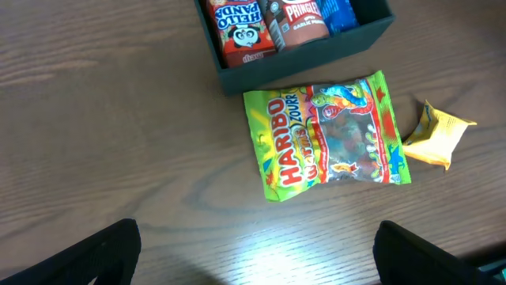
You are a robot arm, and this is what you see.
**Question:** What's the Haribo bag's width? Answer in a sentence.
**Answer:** The Haribo bag measures 119mm across.

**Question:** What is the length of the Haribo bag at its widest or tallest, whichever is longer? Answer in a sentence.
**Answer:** The true length of the Haribo bag, not its pixel size, is 176mm.

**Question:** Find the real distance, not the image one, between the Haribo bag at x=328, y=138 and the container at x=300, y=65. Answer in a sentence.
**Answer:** Going straight from the Haribo bag to the container covers 98mm.

